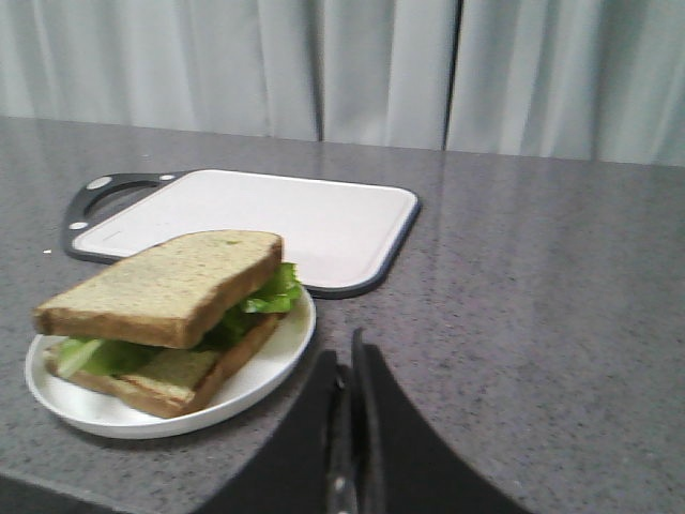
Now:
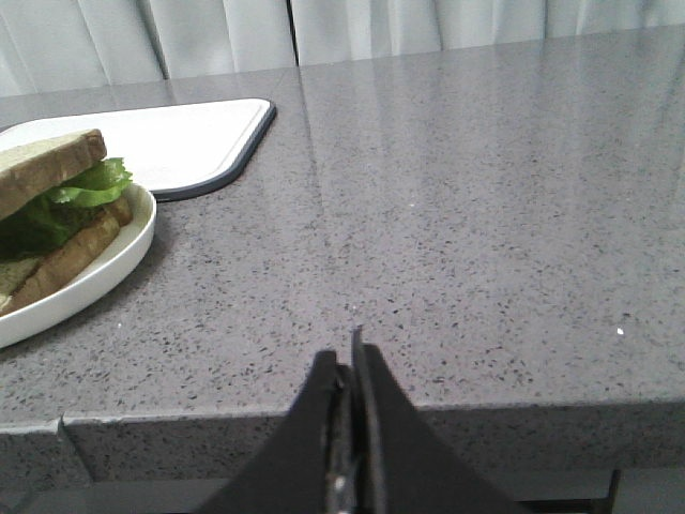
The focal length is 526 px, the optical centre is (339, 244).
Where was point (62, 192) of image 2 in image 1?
[249, 302]
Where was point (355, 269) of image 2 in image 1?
[487, 436]
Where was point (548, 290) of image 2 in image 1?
out of view
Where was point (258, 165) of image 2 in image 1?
[400, 273]
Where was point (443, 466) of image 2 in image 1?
on the gripper
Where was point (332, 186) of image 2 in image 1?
[470, 320]
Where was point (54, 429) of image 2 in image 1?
out of view
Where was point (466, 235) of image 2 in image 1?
[602, 424]
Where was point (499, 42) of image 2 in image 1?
[655, 162]
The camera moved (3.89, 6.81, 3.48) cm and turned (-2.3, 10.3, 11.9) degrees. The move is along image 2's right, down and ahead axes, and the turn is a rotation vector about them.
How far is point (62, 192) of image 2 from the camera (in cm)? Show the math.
Match in image 1: (249, 302)
Lens distortion: small
Corrected for the turn = (249, 302) rotated by (2.3, -10.3, -11.9) degrees = (161, 311)
Parallax in y = 311 - 192 = 119 px
Pixels from centre = 311 - 244 = 67 px
Depth = (focal length * move down - pixels from centre * move ahead) / parallax = (526 * 6.81 - 67 * 3.48) / 119 = (3582.06 - 233.16) / 119 = 3348.9 / 119 = 28.1 cm
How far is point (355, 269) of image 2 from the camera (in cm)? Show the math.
Match in image 1: (487, 436)
Lens distortion: small
Corrected for the turn = (487, 436) rotated by (2.3, -10.3, -11.9) degrees = (420, 382)
Parallax in y = 382 - 269 = 113 px
Pixels from centre = 382 - 244 = 138 px
Depth = (focal length * move down - pixels from centre * move ahead) / parallax = (526 * 6.81 - 138 * 3.48) / 113 = (3582.06 - 480.24) / 113 = 3101.82 / 113 = 27.4 cm
